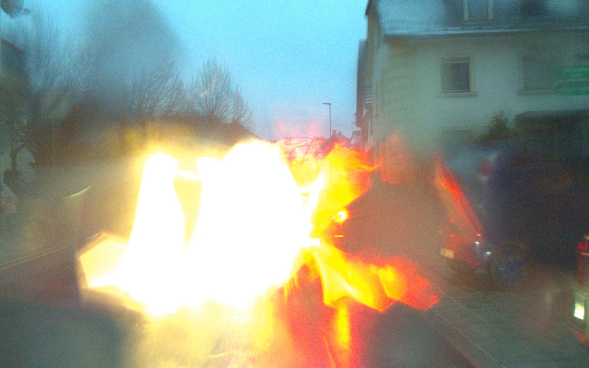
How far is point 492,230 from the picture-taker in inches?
294

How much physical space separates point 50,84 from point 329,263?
11785 millimetres

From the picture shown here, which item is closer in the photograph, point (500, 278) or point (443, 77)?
point (500, 278)

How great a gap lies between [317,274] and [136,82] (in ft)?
87.0

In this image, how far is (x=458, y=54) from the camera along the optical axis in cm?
2141

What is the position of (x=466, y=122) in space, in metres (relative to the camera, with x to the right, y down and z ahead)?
(6.55, -2.23, 21.38)

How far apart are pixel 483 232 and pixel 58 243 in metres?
11.2

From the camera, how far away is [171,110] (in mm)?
33108

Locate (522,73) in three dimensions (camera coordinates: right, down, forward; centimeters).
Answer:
(865, -401, 2127)

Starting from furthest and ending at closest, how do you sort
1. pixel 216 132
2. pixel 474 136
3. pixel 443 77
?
pixel 216 132 > pixel 443 77 > pixel 474 136

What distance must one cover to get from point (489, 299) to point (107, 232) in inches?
504

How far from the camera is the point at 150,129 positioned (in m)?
31.0

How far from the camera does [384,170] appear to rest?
24.1 metres

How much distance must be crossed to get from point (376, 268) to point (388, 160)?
13861 mm

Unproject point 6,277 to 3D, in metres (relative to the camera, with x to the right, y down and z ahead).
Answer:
(-4.76, 1.48, 9.42)

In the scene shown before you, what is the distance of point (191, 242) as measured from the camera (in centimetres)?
1708

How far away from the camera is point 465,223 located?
783 centimetres

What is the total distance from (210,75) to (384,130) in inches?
1188

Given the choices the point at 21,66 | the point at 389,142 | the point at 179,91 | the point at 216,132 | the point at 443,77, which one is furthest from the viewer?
the point at 216,132

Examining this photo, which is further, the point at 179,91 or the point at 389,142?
the point at 179,91

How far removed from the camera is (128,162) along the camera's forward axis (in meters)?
32.8

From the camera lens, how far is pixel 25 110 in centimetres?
1704

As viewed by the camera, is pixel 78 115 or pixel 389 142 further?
pixel 389 142
